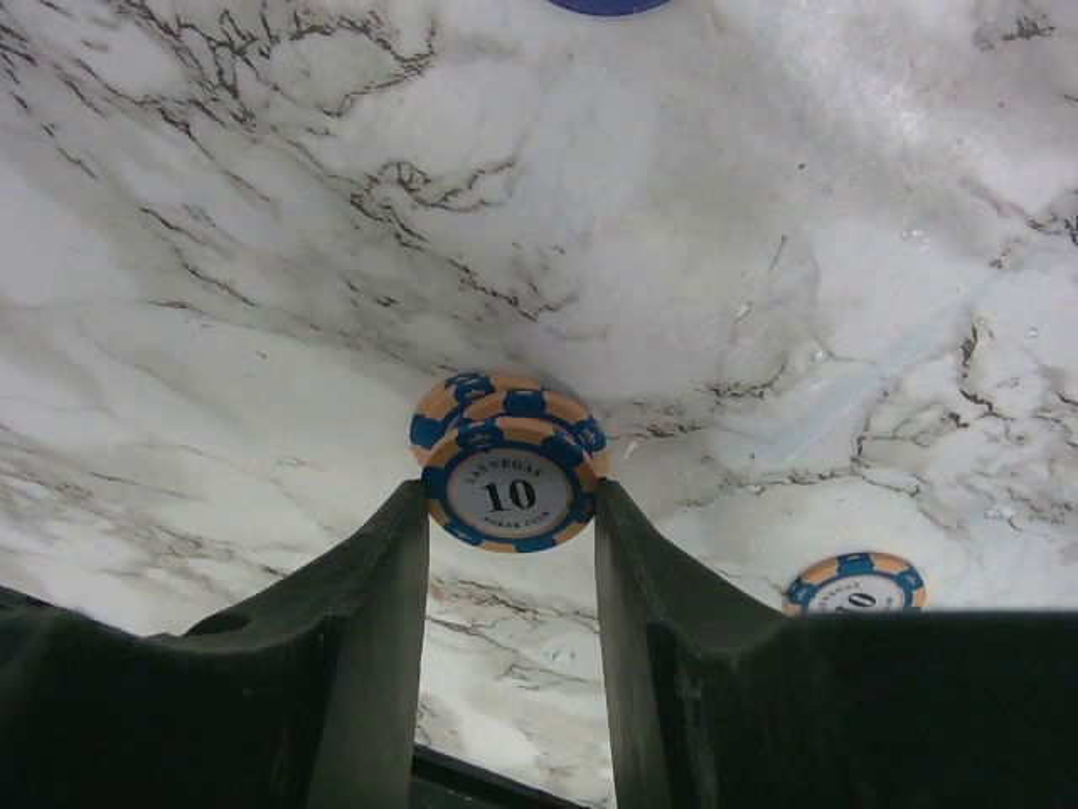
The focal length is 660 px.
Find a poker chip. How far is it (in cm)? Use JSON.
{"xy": [851, 582], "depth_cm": 19.6}
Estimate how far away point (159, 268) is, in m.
0.149
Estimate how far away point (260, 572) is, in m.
0.210
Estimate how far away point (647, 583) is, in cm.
8.7
